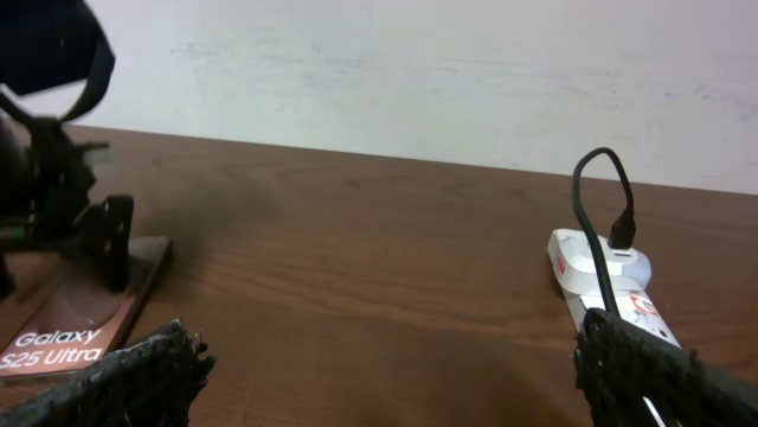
1. I need to know whether the black plug at column 624, row 229 is less than 17 centimeters from the hand's fingertips.
no
